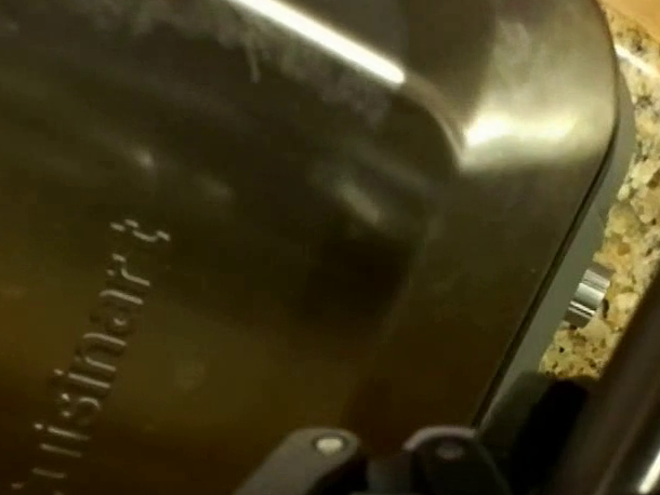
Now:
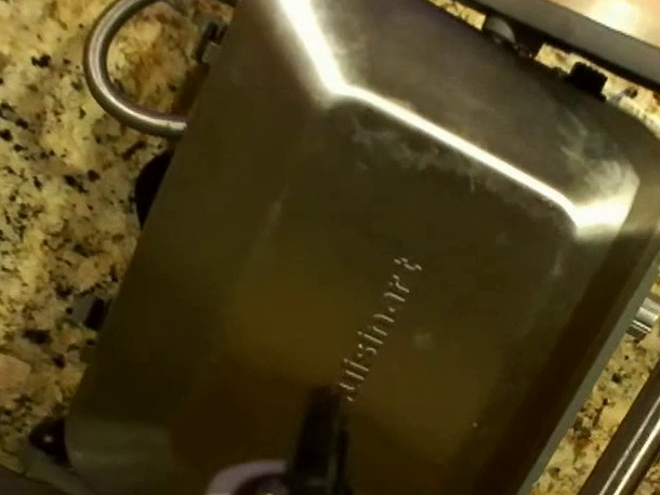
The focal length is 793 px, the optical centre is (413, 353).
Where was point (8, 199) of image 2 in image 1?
out of view
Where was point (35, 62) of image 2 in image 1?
out of view
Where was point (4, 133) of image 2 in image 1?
out of view
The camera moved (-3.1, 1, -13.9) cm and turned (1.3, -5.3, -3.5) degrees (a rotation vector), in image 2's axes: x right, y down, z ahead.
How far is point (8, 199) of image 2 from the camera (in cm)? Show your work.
Same point in image 1: out of view, so can't triangulate
Estimated depth ≈ 48.6 cm
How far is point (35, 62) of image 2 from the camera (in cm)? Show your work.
Same point in image 1: out of view, so can't triangulate
Estimated depth ≈ 46.6 cm
